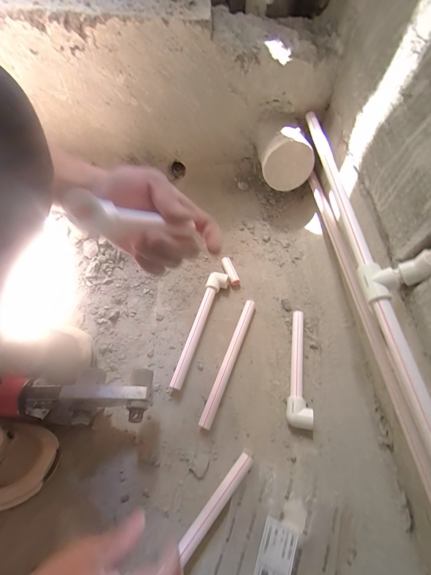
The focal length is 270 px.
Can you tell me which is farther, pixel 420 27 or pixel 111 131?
pixel 111 131

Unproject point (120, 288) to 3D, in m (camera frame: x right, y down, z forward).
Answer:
(-0.203, 0.002, 0.574)

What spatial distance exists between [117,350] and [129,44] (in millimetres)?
586

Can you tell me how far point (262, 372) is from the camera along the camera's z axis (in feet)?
1.599

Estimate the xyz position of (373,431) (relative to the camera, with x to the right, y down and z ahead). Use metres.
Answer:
(0.240, 0.220, 0.411)

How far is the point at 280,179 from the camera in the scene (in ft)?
2.018

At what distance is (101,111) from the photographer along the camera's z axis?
61.8cm

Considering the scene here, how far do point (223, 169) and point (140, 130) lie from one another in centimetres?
22.5

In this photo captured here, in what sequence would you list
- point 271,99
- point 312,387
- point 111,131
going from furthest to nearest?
1. point 111,131
2. point 271,99
3. point 312,387

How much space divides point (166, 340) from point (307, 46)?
2.186 ft

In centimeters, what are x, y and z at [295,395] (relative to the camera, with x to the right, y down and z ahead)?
(13.3, 17.8, 44.7)

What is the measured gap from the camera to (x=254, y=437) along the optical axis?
437mm

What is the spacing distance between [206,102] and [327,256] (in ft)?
1.436

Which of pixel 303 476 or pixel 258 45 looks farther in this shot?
pixel 258 45

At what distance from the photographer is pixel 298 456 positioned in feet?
1.385

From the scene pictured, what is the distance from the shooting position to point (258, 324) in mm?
539

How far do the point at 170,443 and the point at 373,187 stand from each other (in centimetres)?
52.0

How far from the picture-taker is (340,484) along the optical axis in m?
0.394

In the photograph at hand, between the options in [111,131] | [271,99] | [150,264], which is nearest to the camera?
[150,264]

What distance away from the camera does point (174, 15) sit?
0.505 m

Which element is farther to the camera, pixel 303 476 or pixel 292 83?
pixel 292 83

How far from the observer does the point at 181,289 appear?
22.71 inches

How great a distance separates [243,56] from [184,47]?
0.116 metres
